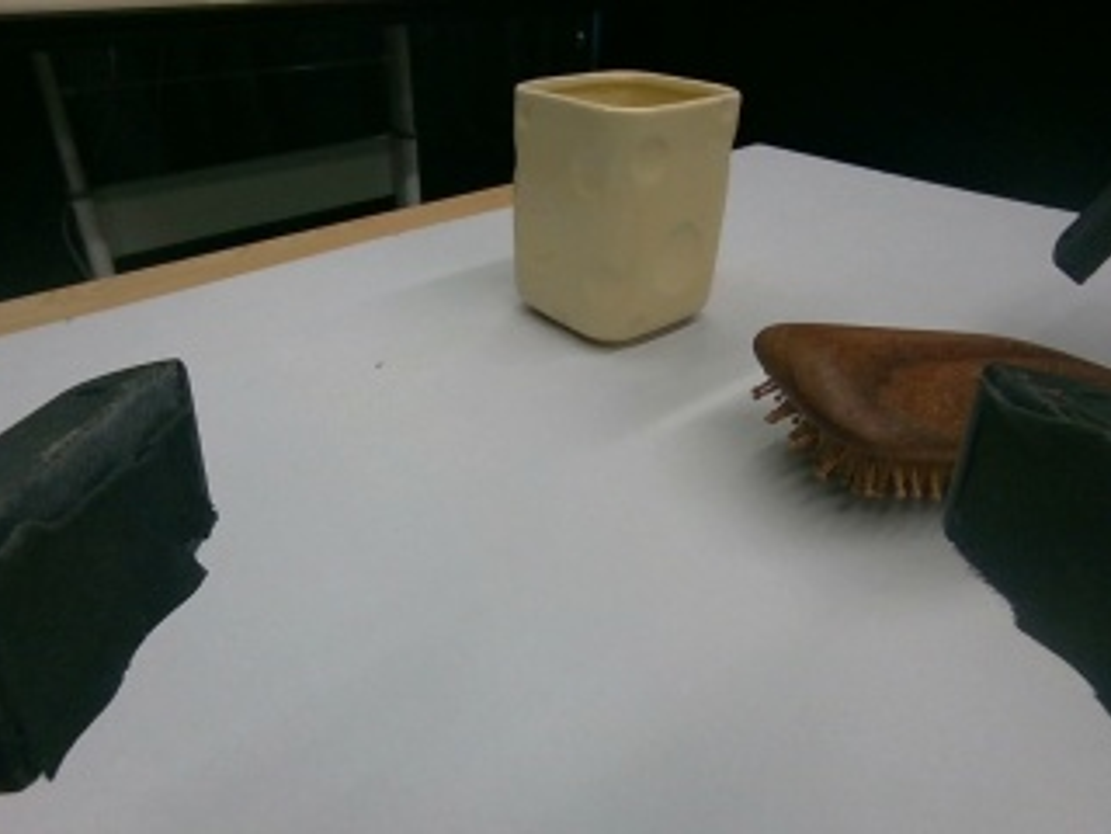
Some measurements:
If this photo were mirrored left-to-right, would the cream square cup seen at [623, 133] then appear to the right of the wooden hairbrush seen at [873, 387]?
yes
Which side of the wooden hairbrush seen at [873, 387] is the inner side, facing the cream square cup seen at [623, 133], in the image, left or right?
left
